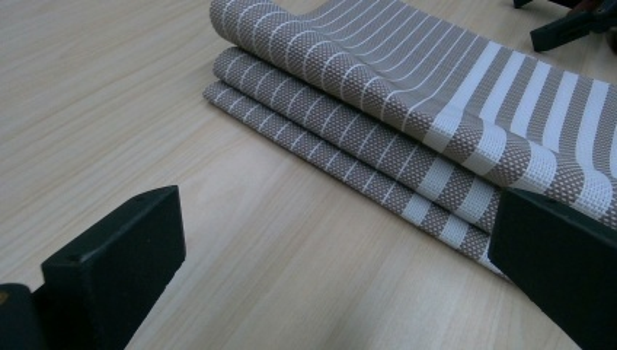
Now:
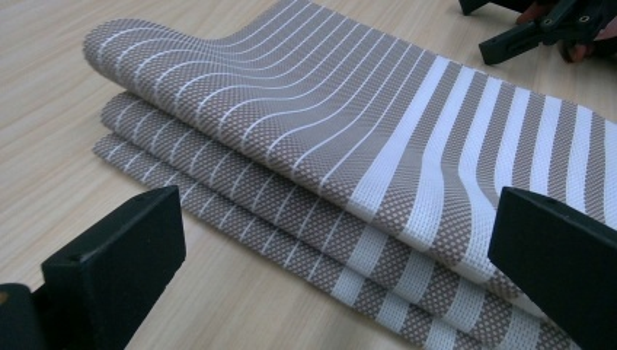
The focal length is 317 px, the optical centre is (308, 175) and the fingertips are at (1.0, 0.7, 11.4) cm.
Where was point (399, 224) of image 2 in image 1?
[472, 145]
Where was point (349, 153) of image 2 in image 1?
[424, 101]
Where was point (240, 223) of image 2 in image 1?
[326, 155]
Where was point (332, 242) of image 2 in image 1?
[407, 170]
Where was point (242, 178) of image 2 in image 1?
[332, 116]
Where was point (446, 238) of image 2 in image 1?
[510, 157]
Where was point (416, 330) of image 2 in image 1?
[474, 246]
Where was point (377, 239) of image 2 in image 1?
[445, 169]
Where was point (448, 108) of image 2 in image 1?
[501, 83]
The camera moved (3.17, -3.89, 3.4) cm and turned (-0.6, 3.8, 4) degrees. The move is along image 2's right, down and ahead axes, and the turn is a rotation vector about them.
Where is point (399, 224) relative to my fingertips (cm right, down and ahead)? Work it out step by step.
Match in image 1: (472, 145)
Lens distortion: small
Without the rotation = (472, 145) rotated by (0.6, -3.8, -4) degrees = (444, 132)
Disparity in y = 132 - 224 = -92 px
Pixels from centre = 132 - 175 = -43 px
Depth = (focal length · move down - pixels from centre · move ahead) / disparity = (317 · (-3.89) - (-43) · 3.4) / (-92) = (-1233.13 - (-146.2)) / (-92) = -1086.93 / (-92) = 11.8 cm
Right of the camera = (x - centre x) · depth / focal length = (399 - 308) · 11.8 / 317 = 3.4 cm
Down from the camera = (y - centre y) · depth / focal length = (224 - 175) · 11.8 / 317 = 1.8 cm
From the fingertips = (right, down, depth) - fingertips = (3.4, 1.8, 11.8) - (1.0, 0.7, 11.4) = (2.4, 1.1, 0.4) cm
Between the fingers? maybe
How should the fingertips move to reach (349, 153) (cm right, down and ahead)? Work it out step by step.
Match in image 1: (424, 101)
Lens distortion: small
Without the rotation = (424, 101) rotated by (0.6, -3.8, -4) degrees = (396, 92)
Disparity in y = 92 - 153 = -61 px
Pixels from centre = 92 - 175 = -83 px
Depth = (focal length · move down - pixels from centre · move ahead) / disparity = (317 · (-3.89) - (-83) · 3.4) / (-61) = (-1233.13 - (-282.2)) / (-61) = -950.93 / (-61) = 15.6 cm
Right of the camera = (x - centre x) · depth / focal length = (349 - 308) · 15.6 / 317 = 2.0 cm
Down from the camera = (y - centre y) · depth / focal length = (153 - 175) · 15.6 / 317 = -1.1 cm
From the fingertips = (right, down, depth) - fingertips = (2.0, -1.1, 15.6) - (1.0, 0.7, 11.4) = (1.0, -1.8, 4.2) cm
Between the fingers? no
